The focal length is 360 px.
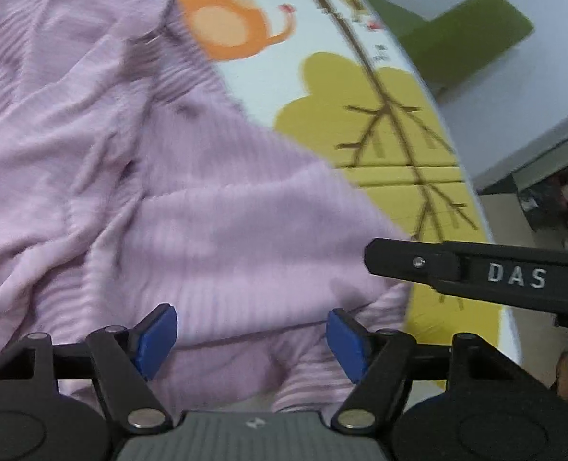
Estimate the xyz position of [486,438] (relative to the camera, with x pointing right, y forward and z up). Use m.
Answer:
(0.036, 0.047, -0.036)

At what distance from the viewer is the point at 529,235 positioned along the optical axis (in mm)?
1824

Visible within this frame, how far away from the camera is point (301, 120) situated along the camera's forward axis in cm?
32.4

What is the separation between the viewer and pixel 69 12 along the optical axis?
0.221 metres

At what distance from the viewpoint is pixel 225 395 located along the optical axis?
18.9cm

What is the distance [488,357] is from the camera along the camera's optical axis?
0.075 meters

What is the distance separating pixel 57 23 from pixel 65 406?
0.298 metres

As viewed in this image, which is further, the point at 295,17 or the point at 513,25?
the point at 513,25

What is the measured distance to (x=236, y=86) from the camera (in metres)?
0.304

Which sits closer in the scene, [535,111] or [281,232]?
[281,232]

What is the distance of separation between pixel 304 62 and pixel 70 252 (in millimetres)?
309

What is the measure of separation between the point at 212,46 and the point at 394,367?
0.336 meters

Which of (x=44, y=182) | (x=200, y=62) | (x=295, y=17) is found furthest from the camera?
(x=295, y=17)

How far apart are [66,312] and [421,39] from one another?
4.038 feet

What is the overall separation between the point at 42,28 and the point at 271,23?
0.261m

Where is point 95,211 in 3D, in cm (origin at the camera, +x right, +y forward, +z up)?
(-11.2, 19.1, 1.1)

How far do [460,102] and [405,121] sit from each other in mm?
1190

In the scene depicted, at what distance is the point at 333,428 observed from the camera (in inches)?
2.22

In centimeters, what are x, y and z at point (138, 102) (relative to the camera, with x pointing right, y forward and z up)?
(-10.4, 23.0, 9.2)

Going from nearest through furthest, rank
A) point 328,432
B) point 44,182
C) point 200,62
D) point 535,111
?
point 328,432
point 44,182
point 200,62
point 535,111

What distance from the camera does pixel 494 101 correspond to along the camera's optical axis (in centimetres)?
119.3

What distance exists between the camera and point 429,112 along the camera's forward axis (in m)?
0.436

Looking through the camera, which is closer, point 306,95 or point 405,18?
point 306,95
